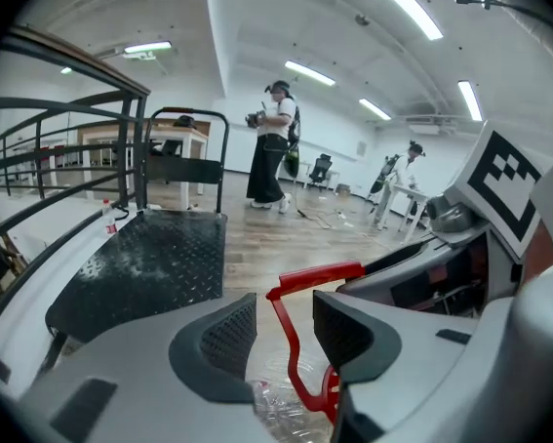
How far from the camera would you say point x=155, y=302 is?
13.0 inches

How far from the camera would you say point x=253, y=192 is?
66.3 inches

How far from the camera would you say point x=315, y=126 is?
161.4 inches

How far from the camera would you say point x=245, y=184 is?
116.7 inches

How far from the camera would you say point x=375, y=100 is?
119.9 inches

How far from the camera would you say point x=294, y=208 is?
82.9 inches

